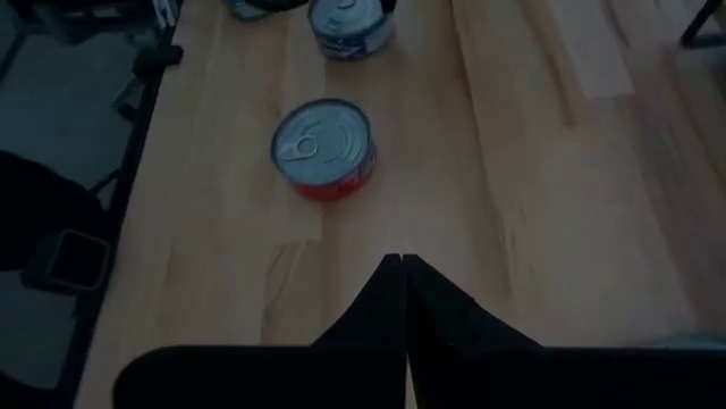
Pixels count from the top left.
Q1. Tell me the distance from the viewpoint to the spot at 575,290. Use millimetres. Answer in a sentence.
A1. The spot at 575,290 sits about 254 mm away.

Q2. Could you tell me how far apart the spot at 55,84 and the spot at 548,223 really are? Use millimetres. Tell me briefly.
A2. Roughly 2262 mm in a straight line.

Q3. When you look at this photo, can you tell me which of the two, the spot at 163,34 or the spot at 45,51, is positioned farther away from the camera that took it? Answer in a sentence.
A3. The spot at 45,51 is more distant.

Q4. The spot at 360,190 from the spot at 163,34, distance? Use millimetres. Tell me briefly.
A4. 346 mm or so.

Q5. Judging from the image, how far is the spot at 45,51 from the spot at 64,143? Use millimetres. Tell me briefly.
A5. roughly 707 mm

